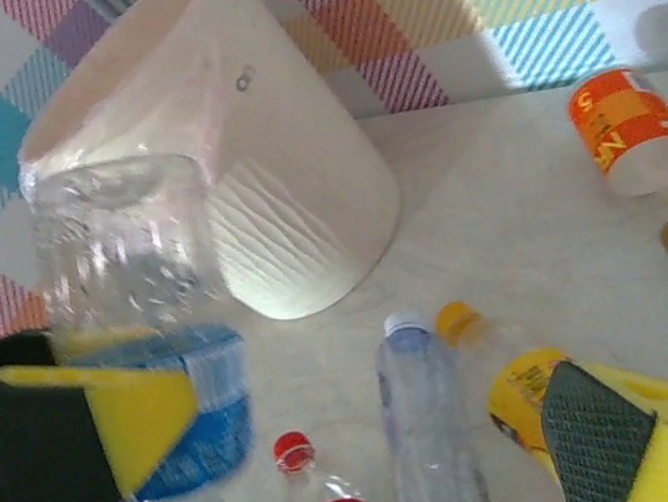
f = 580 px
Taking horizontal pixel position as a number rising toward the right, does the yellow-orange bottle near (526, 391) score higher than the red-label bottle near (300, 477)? yes
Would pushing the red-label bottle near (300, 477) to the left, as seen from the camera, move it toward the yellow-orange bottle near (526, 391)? no
